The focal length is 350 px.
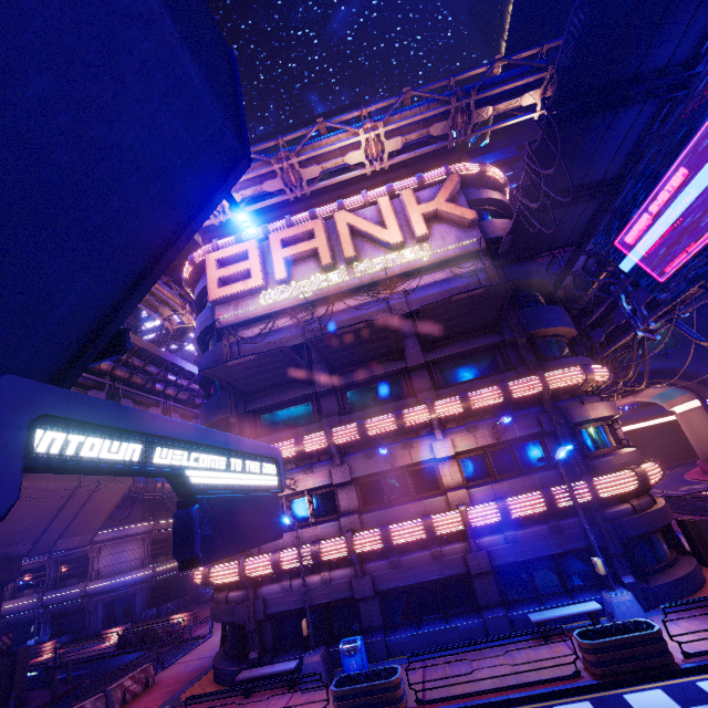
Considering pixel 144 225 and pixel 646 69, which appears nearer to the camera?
pixel 144 225

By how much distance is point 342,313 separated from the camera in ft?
66.1

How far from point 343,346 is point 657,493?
43623 millimetres

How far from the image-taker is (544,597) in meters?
14.4

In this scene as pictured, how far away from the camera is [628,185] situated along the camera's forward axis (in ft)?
47.1

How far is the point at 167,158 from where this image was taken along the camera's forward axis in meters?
4.17

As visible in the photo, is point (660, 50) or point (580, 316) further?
point (580, 316)

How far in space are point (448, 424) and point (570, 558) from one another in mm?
7197

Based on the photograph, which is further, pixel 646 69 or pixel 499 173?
pixel 499 173

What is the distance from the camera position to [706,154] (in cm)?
1126

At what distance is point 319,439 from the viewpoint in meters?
17.0

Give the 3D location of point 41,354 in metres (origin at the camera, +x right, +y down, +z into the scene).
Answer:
(-3.51, 0.01, 3.98)

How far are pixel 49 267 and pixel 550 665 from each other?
631 inches

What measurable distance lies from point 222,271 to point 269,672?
1904 cm

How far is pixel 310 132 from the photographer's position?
64.6 ft

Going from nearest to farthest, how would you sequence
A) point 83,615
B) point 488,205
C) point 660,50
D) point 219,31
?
point 219,31, point 660,50, point 488,205, point 83,615

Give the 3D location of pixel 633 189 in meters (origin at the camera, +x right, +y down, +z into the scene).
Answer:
(11.03, -6.49, 13.98)

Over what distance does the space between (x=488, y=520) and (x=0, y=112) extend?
16880mm

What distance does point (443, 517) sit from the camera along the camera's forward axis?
48.9 ft

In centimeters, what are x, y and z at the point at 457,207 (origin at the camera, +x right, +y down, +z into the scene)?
(557, -789, 1906)

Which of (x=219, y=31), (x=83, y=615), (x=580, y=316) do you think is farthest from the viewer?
(x=83, y=615)

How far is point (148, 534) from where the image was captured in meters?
38.8

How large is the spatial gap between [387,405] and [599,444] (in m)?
9.86
